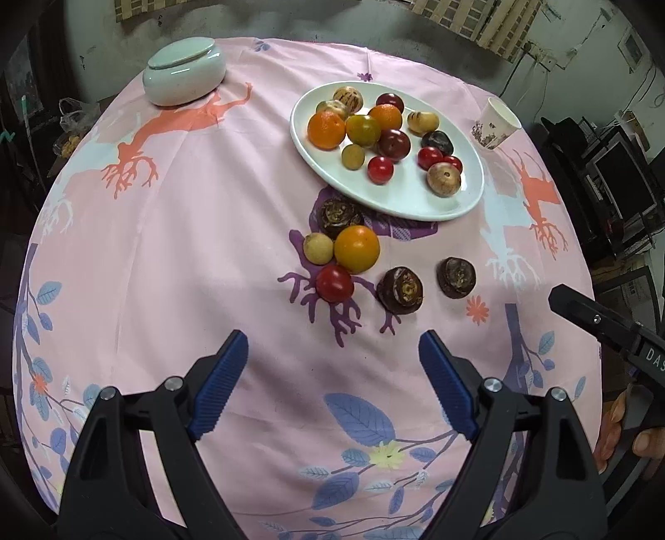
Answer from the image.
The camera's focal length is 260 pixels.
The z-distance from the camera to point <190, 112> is 27.8 cm.
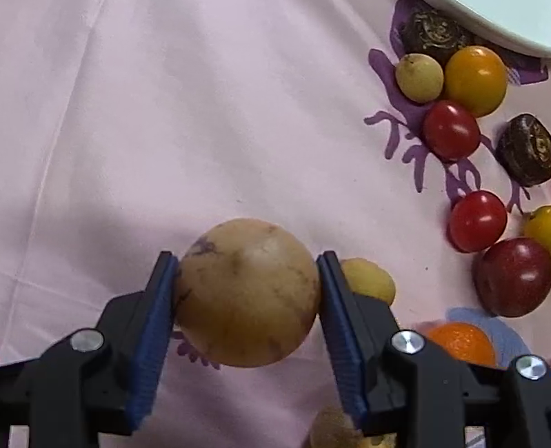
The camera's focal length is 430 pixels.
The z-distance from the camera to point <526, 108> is 24.9 cm.
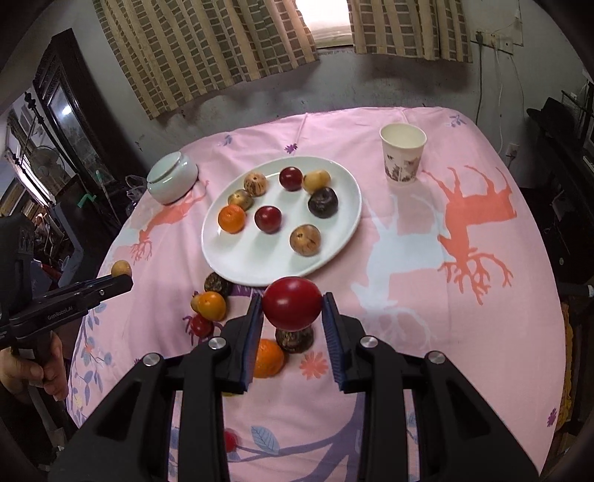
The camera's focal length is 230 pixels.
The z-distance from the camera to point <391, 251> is 28.0 cm.
